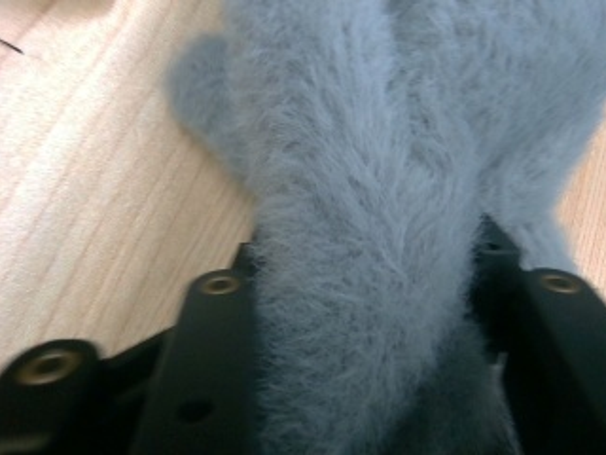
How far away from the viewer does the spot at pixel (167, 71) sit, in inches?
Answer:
4.4
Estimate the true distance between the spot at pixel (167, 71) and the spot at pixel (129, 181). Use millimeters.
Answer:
31
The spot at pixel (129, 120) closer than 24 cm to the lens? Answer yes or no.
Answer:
yes
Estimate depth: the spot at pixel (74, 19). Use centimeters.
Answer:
11.0
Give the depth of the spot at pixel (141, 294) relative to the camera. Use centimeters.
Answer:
10.4
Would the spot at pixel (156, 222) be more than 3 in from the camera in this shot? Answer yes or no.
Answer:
yes
